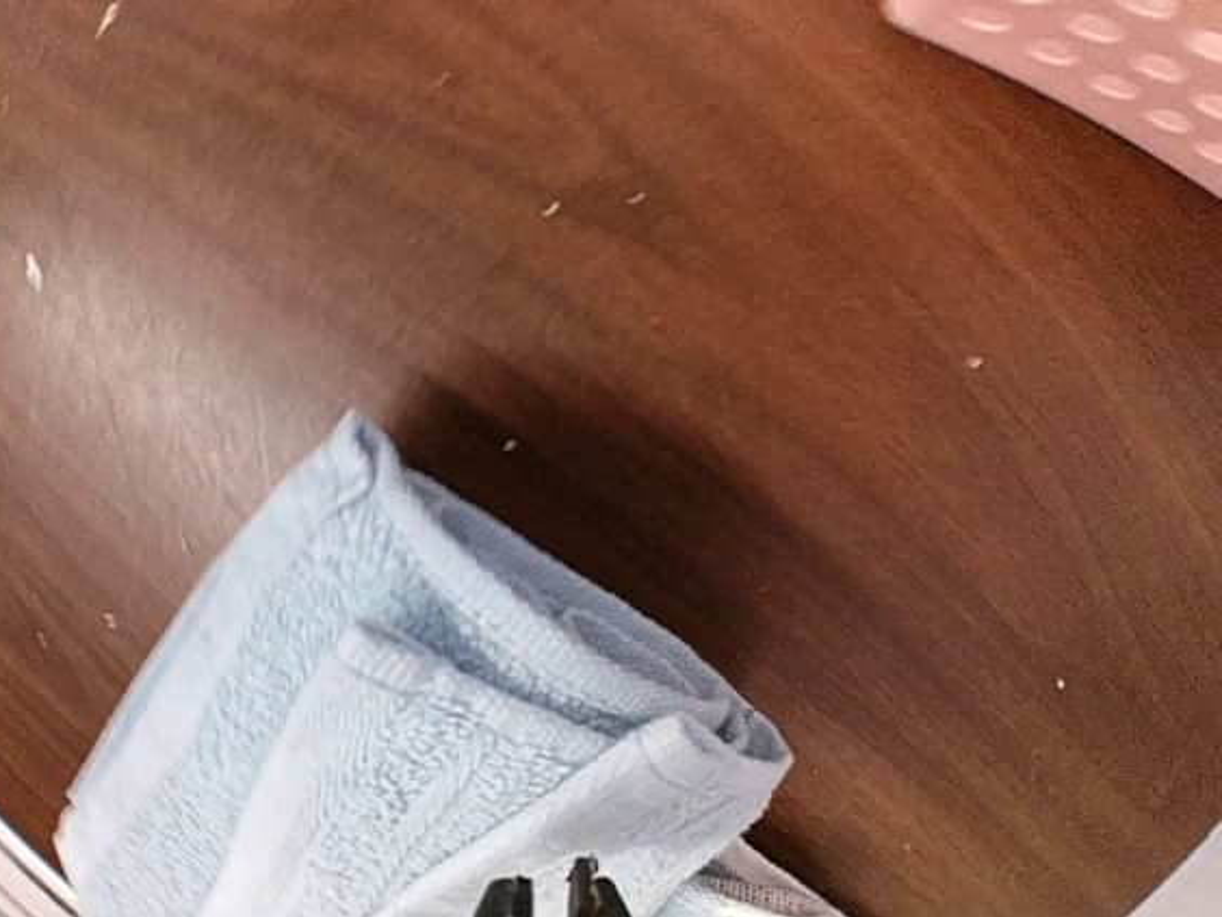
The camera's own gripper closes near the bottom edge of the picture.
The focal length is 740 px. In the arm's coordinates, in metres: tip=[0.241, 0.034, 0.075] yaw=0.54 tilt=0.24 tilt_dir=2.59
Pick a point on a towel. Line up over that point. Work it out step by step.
Towel: pixel (391, 714)
Where the gripper would land: (557, 869)
Error right in the picture ≈ -0.023 m
Error up in the picture ≈ 0.026 m
Picture right, in the arm's axes = (cos(yaw), sin(yaw)) = (cos(0.54), sin(0.54)) = (0.858, 0.514)
Picture up, in the arm's axes = (-sin(yaw), cos(yaw)) = (-0.514, 0.858)
Move = error right × picture right + error up × picture up = -0.023 × (0.858, 0.514) + 0.026 × (-0.514, 0.858) = (-0.033, 0.010) m
Target = tip + move = (0.241, 0.034) + (-0.033, 0.010) = (0.208, 0.044) m
Distance to move = √((-0.033)² + 0.010²) = 0.034 m
Lined up before the move (within 0.02 m)? 0.034 ≥ 0.02, so no
